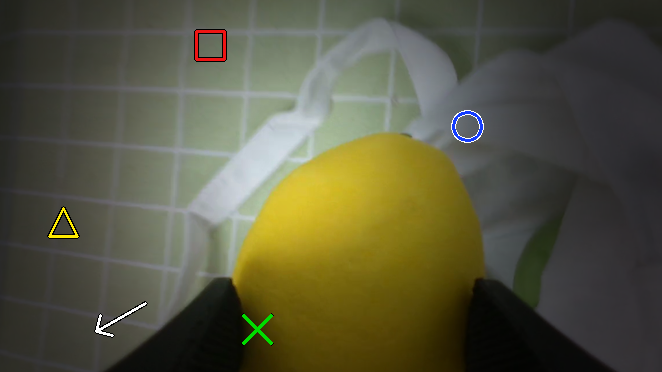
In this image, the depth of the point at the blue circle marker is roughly 25.5 centimetres.
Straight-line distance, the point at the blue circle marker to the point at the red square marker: 19.3 centimetres.
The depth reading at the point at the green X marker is 10.9 centimetres.
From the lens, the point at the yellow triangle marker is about 39.5 centimetres away.
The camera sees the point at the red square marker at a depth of 35.9 centimetres.
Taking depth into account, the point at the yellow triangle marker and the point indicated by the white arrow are 8.5 centimetres apart.
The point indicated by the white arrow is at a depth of 38.0 centimetres.
